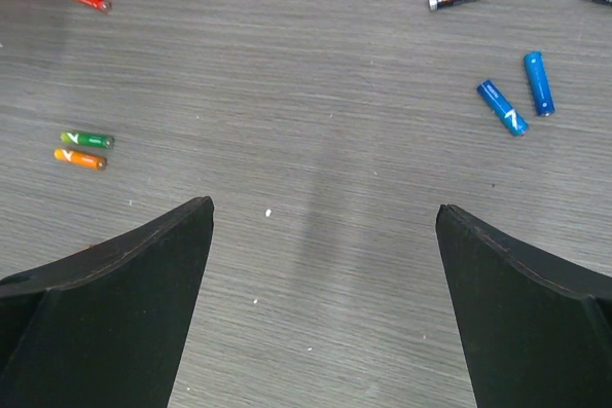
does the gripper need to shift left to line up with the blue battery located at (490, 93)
No
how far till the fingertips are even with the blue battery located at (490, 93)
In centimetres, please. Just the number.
12
